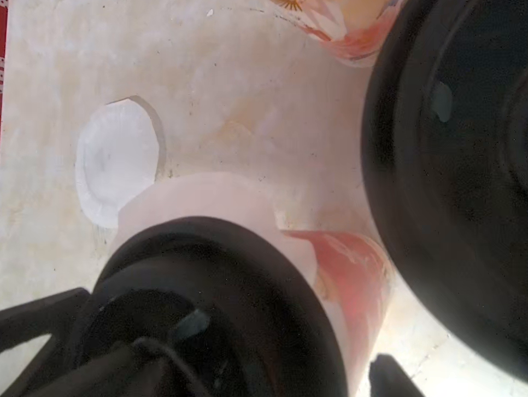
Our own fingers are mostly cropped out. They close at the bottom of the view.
> What's the distance from my viewpoint to the black lid located at (262, 353)?
About 3.1 in
> What left-right and up-down translation of the end effector aligns it with the black lid located at (262, 353), leaving depth alone?
0.1 in to the left, then 0.9 in up
